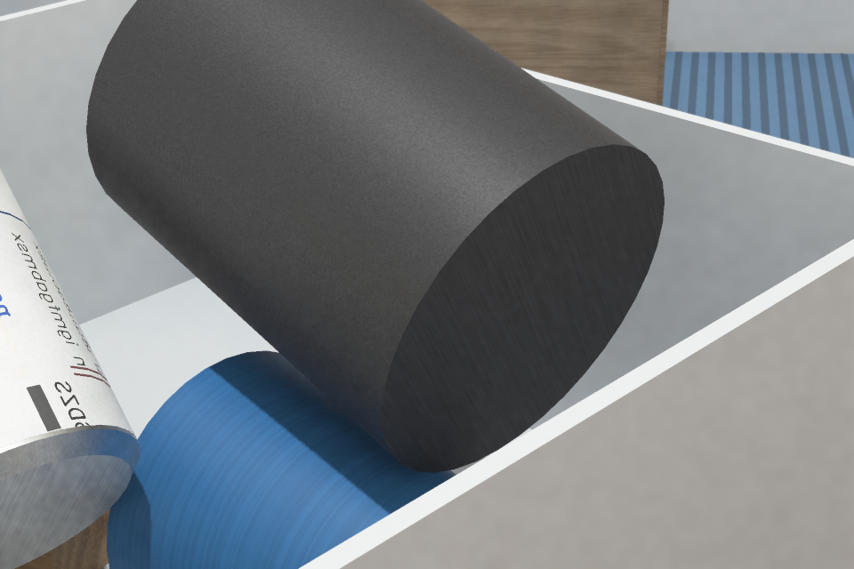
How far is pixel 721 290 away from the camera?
434 mm

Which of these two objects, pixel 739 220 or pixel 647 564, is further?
pixel 739 220

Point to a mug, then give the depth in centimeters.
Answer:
(380, 205), 32.3 centimeters

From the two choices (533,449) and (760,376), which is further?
(760,376)

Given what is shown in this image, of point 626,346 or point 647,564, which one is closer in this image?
point 647,564

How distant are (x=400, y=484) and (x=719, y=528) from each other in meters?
0.071

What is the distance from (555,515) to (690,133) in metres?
0.169

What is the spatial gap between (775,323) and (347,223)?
9.1cm

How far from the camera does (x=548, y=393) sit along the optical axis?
1.247 ft

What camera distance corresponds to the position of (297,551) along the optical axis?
34.8 centimetres

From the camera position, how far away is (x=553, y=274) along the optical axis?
1.139ft

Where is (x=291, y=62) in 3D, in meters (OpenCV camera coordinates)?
(-0.030, -0.048, 0.345)

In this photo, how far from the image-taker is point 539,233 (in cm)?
33.2

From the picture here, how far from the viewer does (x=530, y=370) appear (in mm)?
366

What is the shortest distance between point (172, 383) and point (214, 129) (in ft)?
0.661

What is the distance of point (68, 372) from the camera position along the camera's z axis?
1.117 feet

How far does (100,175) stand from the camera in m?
0.387

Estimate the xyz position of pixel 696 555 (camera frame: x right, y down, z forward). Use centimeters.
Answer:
(5.7, 5.7, 33.2)
